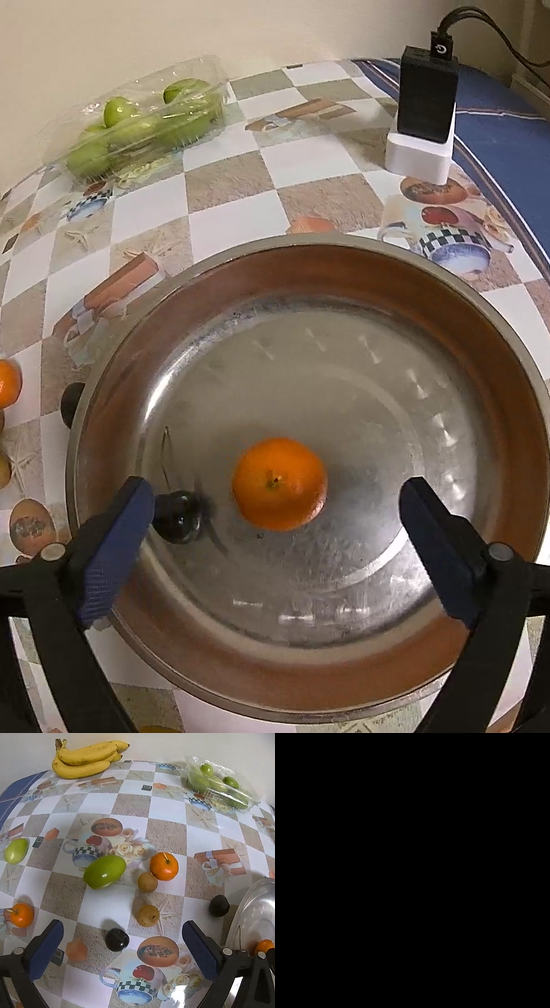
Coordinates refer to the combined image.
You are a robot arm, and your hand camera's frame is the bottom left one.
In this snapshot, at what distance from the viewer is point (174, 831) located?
22.2 cm

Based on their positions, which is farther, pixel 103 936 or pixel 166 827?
pixel 166 827

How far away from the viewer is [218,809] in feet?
0.831

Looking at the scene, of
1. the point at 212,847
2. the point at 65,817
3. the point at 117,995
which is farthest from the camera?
the point at 65,817

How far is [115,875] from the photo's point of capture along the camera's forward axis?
0.169m

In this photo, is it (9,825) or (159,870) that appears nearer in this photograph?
(159,870)

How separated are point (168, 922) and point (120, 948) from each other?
6.8cm

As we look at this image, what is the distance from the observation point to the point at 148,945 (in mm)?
158

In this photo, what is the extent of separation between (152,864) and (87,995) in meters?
0.193

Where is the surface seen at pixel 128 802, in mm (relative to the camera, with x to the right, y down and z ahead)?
(-15, -129, 249)

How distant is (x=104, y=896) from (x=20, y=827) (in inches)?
10.65

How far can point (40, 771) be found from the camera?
356mm

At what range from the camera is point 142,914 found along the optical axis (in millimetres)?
154

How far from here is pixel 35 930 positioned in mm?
156

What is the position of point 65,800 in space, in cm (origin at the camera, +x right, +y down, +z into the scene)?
(-15.2, -15.8, 25.9)

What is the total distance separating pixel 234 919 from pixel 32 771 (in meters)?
0.728

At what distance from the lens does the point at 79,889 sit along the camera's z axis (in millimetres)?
184

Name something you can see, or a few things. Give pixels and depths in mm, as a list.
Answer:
- small orange (22,915): 139 mm
- brown longan (148,915): 152 mm
- large green fruit (104,869): 163 mm
- bigger orange (164,866): 169 mm
